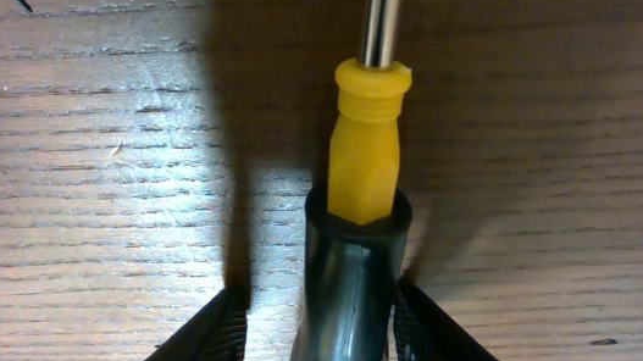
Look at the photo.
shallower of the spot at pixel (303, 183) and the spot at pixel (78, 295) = spot at pixel (303, 183)
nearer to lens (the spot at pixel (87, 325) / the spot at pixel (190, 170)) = spot at pixel (190, 170)
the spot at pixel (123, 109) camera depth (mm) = 67
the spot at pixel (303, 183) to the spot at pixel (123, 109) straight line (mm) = 34
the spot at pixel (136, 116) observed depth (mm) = 68
